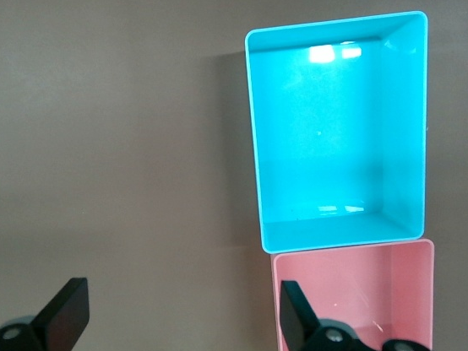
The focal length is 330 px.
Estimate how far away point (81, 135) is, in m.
0.565
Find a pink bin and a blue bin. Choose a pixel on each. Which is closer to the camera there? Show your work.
Pink bin: at (372, 287), depth ≈ 60.8 cm
Blue bin: at (337, 87), depth ≈ 54.3 cm
Comparison: 54.3 < 60.8
Closer: blue bin
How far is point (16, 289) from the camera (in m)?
0.620
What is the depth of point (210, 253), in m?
0.600
